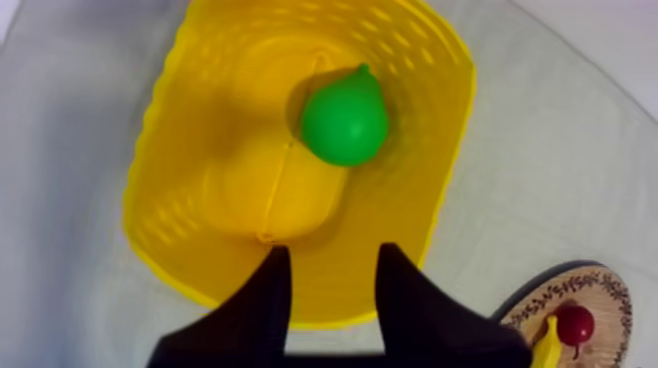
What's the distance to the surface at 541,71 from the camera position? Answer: ~36.4 cm
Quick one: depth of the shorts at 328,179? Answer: I can't tell, because I don't see any shorts.
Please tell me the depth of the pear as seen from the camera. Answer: ~27.0 cm
